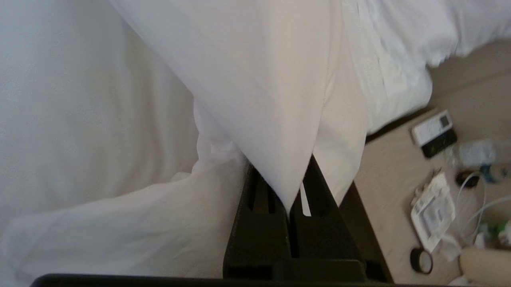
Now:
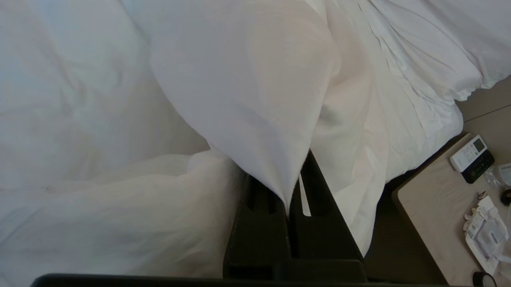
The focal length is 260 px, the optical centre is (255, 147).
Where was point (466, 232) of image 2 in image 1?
[413, 206]
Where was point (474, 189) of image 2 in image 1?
[431, 166]
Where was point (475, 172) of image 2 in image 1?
[435, 147]
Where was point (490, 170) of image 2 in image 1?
[450, 149]
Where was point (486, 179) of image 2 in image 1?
[444, 158]
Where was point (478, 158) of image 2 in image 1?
[441, 135]
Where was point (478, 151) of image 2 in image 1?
[442, 127]
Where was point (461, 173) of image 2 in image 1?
[421, 148]
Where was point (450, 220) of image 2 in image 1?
[399, 193]
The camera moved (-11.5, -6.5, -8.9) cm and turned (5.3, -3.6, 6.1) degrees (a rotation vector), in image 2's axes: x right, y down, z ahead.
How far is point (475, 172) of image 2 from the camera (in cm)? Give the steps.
Same point in image 1: (435, 147)
Lens distortion: small
Without the rotation = (435, 147) rotated by (-5.3, 3.6, -6.1) degrees = (461, 151)
Disparity in y = 151 - 172 = -21 px
Pixels from centre = 151 - 147 = 4 px
Depth = (focal length * move down - pixels from centre * move ahead) / disparity = (260 * (-6.5) - 4 * (-8.9)) / (-21) = (-1690 - (-35.6)) / (-21) = -1654.4 / (-21) = 78.8 cm
